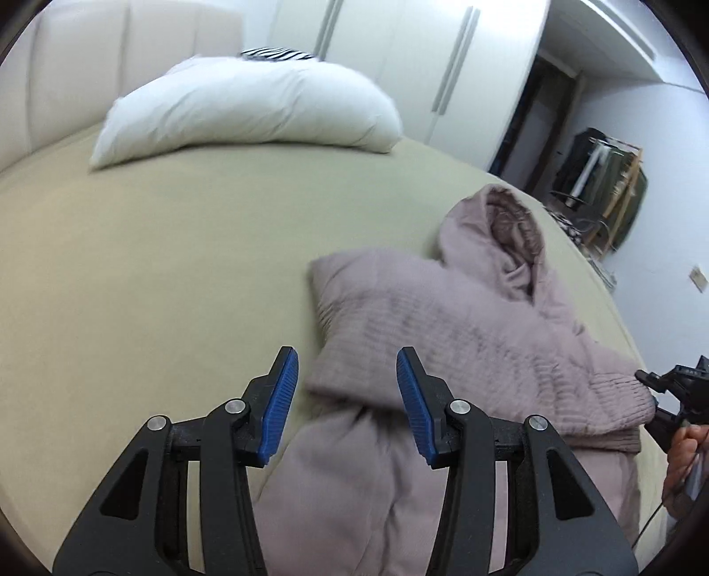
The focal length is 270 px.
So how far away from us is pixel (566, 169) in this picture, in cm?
171.0 centimetres
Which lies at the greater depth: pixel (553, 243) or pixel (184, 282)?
Pixel (553, 243)
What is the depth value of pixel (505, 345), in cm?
22.8 centimetres
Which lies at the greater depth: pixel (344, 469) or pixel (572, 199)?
Pixel (572, 199)
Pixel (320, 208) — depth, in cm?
43.1 centimetres
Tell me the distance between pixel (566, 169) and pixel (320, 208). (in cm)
258.2 centimetres
